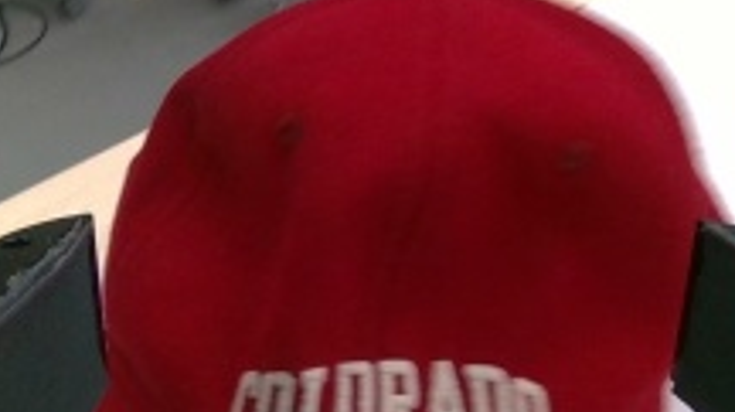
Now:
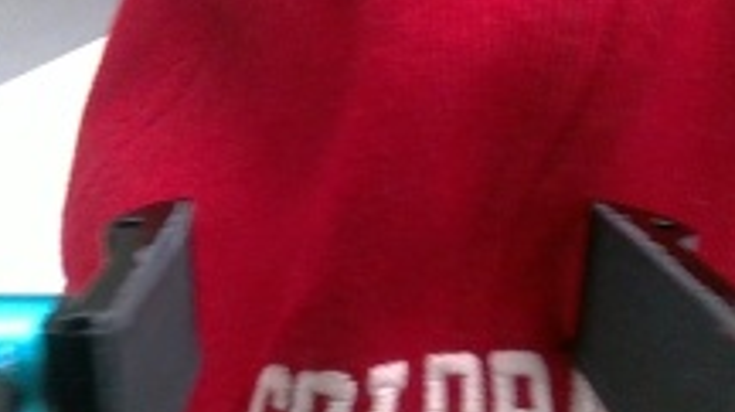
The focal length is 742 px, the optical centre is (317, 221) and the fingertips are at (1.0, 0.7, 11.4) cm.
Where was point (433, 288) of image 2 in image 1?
[340, 323]
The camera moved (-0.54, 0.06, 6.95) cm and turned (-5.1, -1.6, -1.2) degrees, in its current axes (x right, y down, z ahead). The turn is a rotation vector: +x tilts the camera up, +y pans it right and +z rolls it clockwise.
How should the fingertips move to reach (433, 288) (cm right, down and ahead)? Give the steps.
Match in image 1: (340, 323)
Lens distortion: small
Corrected for the turn = (340, 323) rotated by (5.1, 1.6, 1.2) degrees = (359, 257)
Shift in x = 359 - 433 = -74 px
Pixels from centre = 359 - 317 = 42 px
Depth = (focal length * move right - pixels from centre * move ahead) / shift = (742 * (-0.54) - 42 * 6.95) / (-74) = (-400.68 - 291.9) / (-74) = -692.58 / (-74) = 9.4 cm
Right of the camera = (x - centre x) * depth / focal length = (433 - 317) * 9.4 / 742 = 1.5 cm
Down from the camera = (y - centre y) * depth / focal length = (288 - 221) * 9.4 / 742 = 0.8 cm
Offset = (right, down, depth) - fingertips = (1.5, 0.8, 9.4) - (1.0, 0.7, 11.4) = (0.5, 0.1, -2.0) cm
Would the fingertips close on that exact spot? yes
